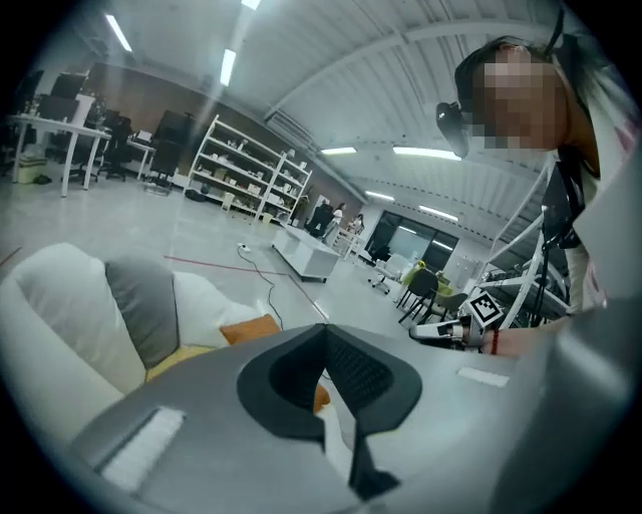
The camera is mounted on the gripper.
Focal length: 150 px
1. between pixel [235, 215] and pixel [204, 251] which is further from camera
pixel [235, 215]
2. What distance separates pixel [299, 222] from the camera in cm? Roughly is fine. Just the number.
516
3. Note to self: check how much farther pixel [219, 193] is from the camera than pixel [427, 136]. I need it in cm. Roughly is fine. Just the number.
145
4. Please compute the straight-line distance between pixel [204, 251] and pixel [219, 193]. I need it in cm. Roughly is fine. Just the number.
296
5. For this image, determine the depth of pixel [195, 168]. I need it in cm. Roughly is fine. Just the number.
263
